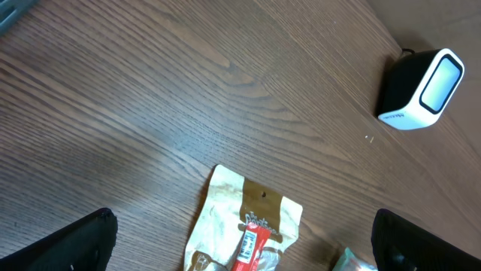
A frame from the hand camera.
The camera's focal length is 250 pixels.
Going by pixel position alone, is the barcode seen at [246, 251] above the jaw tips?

No.

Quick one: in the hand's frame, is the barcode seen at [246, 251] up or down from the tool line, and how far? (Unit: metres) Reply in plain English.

Seen from the wrist camera, the barcode seen at [246, 251] sits off the gripper axis vertically, at 0.162 metres down.

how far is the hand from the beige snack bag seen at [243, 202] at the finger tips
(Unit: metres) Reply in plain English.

The gap between the jaw tips and the beige snack bag seen at [243, 202] is about 0.198 metres.

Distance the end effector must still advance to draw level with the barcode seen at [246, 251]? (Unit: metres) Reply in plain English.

Counting only the direction the gripper points, the barcode seen at [246, 251] is ahead of the jaw tips by 0.115 metres.

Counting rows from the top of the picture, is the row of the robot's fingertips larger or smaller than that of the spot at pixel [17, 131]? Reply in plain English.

The row number is larger for the robot's fingertips.

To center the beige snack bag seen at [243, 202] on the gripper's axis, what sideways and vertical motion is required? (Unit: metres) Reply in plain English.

In the gripper's frame, pointing the fingers straight at the beige snack bag seen at [243, 202] calls for a shift of 0.003 metres right and 0.125 metres down.

